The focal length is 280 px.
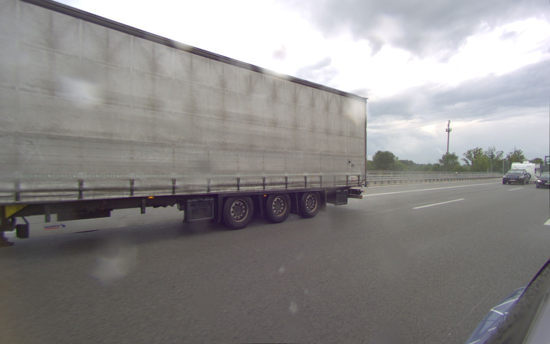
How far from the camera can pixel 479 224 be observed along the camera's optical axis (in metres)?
7.59

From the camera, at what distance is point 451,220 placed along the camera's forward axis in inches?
322

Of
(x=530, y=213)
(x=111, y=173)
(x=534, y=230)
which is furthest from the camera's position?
(x=530, y=213)

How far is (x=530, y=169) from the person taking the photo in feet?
115

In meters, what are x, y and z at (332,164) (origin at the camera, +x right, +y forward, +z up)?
(1.98, 9.13, 0.15)

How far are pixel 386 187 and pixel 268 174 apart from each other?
56.6ft

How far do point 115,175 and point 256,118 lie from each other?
344 cm

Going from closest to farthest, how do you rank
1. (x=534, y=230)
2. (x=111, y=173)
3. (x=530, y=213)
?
1. (x=111, y=173)
2. (x=534, y=230)
3. (x=530, y=213)

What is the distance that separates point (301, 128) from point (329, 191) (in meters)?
2.35

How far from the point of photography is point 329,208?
32.8 ft

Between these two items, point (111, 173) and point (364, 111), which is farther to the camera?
point (364, 111)

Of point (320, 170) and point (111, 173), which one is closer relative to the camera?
point (111, 173)

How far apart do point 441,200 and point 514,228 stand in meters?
6.41

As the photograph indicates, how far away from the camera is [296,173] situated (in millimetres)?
8032

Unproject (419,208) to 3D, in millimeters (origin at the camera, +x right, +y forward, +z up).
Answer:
(5522, 10588, -1432)

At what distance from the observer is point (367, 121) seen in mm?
10477

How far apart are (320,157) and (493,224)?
495 centimetres

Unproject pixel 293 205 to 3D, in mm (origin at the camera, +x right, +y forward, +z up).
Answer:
(617, 8062, -997)

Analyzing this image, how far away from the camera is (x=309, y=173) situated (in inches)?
328

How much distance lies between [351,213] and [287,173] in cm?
283

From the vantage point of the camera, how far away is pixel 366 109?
404 inches

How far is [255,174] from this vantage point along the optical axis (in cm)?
705
